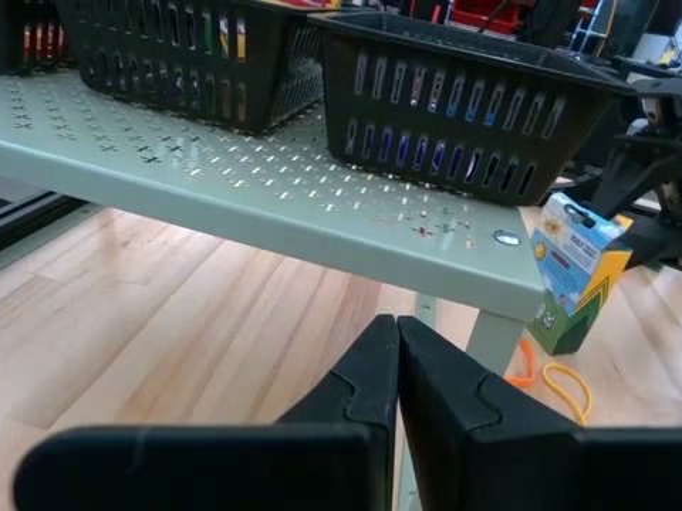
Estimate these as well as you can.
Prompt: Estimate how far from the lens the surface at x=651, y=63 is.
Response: 324.0cm

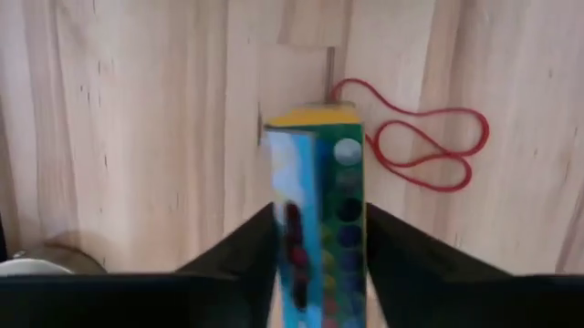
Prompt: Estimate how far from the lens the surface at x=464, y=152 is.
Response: 16.6cm

